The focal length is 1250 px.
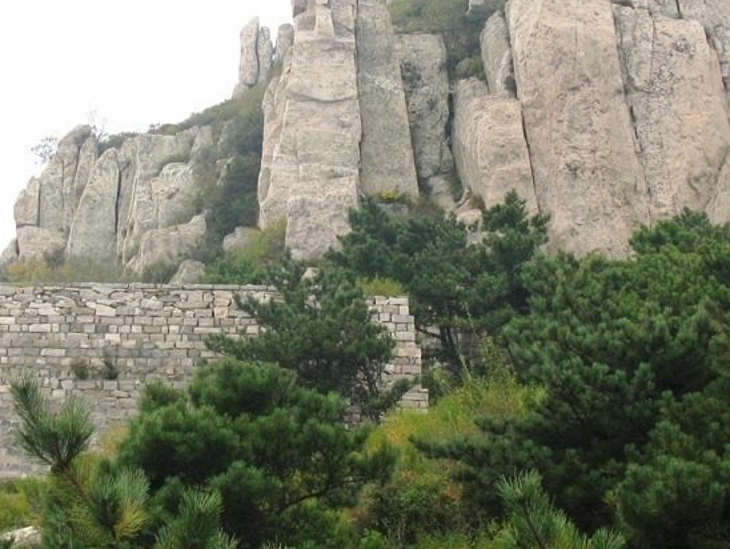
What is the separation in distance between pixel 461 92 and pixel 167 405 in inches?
947

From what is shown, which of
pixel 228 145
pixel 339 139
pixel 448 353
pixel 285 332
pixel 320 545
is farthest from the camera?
pixel 228 145

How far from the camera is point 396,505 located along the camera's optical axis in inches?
503

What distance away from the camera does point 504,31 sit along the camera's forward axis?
111ft

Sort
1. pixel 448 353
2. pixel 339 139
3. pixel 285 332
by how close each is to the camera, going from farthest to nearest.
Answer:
pixel 339 139, pixel 448 353, pixel 285 332

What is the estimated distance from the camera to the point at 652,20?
31998 mm

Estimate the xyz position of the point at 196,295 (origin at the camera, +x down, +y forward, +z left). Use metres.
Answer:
(0.34, 21.11, 2.84)

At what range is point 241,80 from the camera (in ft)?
138

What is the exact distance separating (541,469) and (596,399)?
0.81 metres

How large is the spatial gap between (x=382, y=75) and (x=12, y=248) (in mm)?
12602

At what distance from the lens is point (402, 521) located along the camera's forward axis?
1265 cm

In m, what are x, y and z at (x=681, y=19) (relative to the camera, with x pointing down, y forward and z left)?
(-6.65, 32.19, -8.26)

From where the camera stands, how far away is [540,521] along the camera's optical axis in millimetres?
6764

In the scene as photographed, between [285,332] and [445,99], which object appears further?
[445,99]

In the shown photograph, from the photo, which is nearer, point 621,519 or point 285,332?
point 621,519

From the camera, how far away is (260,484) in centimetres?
1002

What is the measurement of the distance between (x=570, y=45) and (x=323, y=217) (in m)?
7.72

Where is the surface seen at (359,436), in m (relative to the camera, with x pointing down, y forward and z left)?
(1.39, 10.98, 0.05)

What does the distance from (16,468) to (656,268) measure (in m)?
10.1

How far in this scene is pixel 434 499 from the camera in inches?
515

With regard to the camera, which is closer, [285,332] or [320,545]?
[320,545]

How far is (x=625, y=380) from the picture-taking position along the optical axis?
11.6 metres

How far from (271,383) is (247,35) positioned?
33.1m
